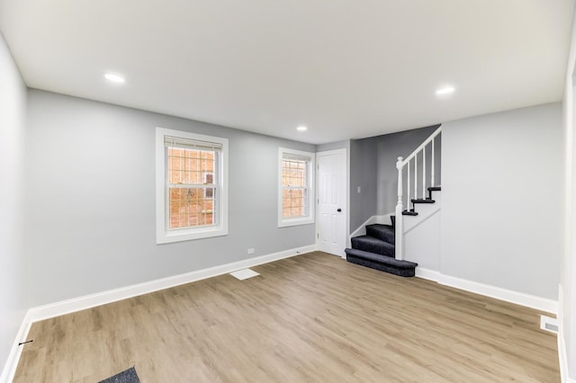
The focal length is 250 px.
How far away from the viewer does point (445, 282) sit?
3695 millimetres

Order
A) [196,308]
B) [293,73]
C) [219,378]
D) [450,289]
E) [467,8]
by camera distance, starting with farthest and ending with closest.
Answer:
[450,289] → [196,308] → [293,73] → [219,378] → [467,8]

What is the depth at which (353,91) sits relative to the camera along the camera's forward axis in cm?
262

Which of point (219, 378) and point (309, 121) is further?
point (309, 121)

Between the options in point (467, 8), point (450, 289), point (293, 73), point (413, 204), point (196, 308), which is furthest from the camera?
point (413, 204)

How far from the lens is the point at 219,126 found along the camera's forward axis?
13.3ft

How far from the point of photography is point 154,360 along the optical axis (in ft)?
6.69

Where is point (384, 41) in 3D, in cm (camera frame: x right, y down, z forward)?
(68, -105, 173)

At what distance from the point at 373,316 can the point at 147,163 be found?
3413 mm

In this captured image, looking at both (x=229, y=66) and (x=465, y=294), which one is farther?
(x=465, y=294)

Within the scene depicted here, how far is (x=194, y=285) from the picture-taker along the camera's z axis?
3.59m

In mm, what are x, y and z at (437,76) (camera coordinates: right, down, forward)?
(1376, -1054, 2268)

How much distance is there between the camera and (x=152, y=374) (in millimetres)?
1877

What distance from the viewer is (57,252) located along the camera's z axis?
2.72m

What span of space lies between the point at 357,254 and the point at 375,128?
91.6 inches

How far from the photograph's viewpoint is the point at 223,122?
3865mm

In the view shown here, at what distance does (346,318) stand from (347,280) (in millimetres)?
1166

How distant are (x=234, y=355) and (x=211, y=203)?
2468mm

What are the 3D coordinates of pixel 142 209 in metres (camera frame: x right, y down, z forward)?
(-1.94, 0.23, 3.29)

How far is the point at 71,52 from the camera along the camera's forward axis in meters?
1.91

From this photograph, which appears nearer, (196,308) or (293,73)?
(293,73)

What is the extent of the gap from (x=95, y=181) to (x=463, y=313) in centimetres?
460

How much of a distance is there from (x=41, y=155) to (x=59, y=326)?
179 centimetres
